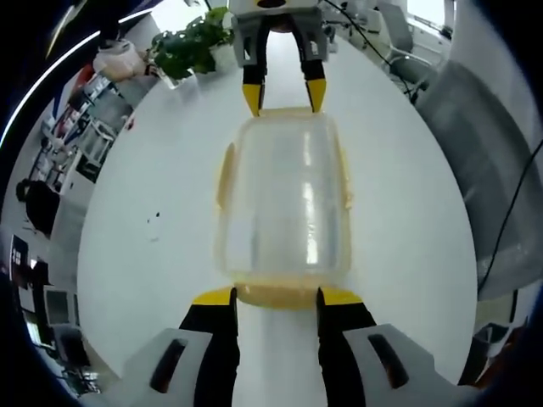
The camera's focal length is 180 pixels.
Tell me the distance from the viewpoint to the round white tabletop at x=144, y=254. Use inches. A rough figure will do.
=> 11 inches
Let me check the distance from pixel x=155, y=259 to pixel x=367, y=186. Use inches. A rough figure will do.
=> 15 inches
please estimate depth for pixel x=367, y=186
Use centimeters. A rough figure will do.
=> 24 centimeters
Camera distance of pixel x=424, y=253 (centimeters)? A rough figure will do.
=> 18 centimeters
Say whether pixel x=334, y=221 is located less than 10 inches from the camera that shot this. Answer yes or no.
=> yes
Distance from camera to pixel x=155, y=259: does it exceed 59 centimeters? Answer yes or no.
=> no
